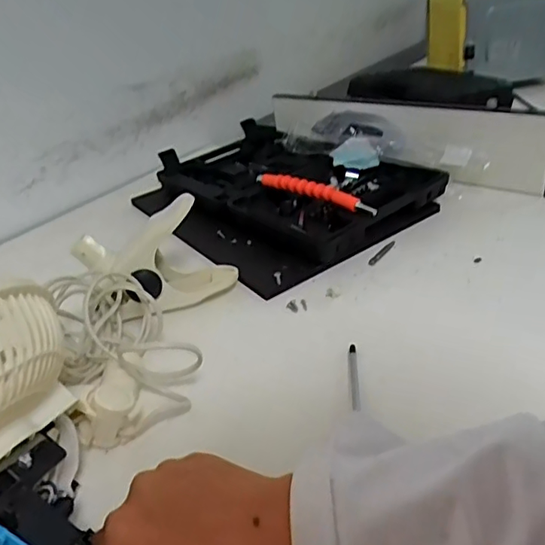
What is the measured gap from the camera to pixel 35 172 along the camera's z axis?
716 mm

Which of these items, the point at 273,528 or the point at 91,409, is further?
the point at 91,409

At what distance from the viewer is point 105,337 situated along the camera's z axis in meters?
0.473

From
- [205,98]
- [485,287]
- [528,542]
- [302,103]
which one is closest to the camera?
[528,542]

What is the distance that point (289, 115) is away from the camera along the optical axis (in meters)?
0.806

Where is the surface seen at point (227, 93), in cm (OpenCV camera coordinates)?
(-8.3, -33.2, 99.5)

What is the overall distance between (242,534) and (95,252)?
12.26 inches

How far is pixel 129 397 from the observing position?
37.8 centimetres

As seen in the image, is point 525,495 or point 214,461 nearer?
point 525,495

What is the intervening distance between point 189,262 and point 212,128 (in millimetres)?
431

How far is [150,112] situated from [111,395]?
59.9cm

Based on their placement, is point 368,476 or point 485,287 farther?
point 485,287

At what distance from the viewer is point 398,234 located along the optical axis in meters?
0.576

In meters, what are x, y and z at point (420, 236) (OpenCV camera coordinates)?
(0.158, -0.038, 0.570)

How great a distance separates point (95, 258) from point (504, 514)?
1.247ft

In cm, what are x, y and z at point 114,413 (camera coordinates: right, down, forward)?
(-10.8, 9.7, 36.6)

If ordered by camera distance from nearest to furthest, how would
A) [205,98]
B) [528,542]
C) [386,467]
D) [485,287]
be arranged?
1. [528,542]
2. [386,467]
3. [485,287]
4. [205,98]

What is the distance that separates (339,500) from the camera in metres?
0.251

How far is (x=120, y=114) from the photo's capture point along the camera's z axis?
0.846 metres

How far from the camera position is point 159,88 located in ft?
2.778

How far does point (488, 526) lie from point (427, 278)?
27.8cm

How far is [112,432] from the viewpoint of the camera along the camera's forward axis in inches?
14.60

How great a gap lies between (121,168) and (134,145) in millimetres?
44
